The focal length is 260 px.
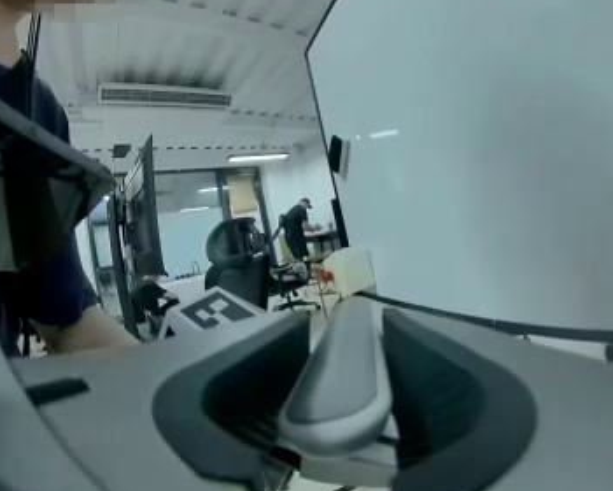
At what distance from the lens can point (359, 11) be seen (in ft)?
1.586

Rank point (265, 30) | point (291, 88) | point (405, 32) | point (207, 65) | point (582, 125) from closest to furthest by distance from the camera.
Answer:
point (582, 125) → point (405, 32) → point (265, 30) → point (207, 65) → point (291, 88)

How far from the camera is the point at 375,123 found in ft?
1.876

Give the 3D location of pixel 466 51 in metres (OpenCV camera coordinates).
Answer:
(0.253, -0.296, 0.293)

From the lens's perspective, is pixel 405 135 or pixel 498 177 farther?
pixel 405 135

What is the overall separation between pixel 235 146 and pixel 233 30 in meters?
2.873

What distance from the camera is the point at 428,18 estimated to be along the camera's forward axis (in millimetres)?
328

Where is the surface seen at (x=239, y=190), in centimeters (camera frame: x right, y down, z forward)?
(-120.3, -93.4, 458.6)

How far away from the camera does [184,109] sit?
2.575 meters

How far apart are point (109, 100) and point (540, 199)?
3.147 m

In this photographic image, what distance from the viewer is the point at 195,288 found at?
444.6 cm

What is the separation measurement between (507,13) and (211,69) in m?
3.055

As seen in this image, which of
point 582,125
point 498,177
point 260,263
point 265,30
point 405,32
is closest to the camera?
point 582,125

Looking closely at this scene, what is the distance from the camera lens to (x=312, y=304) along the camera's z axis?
136.77 inches

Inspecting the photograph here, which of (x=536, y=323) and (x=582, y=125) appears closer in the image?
(x=582, y=125)

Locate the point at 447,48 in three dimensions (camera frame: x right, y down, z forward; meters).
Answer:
(0.236, -0.324, 0.321)

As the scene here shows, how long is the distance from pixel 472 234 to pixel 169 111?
316.0 centimetres

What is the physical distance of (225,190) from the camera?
4737mm

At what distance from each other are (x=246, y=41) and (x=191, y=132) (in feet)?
7.735

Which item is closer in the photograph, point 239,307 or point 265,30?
point 239,307

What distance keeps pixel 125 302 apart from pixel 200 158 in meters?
3.411

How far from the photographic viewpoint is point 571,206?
0.240 m

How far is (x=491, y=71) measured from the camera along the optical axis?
271 mm
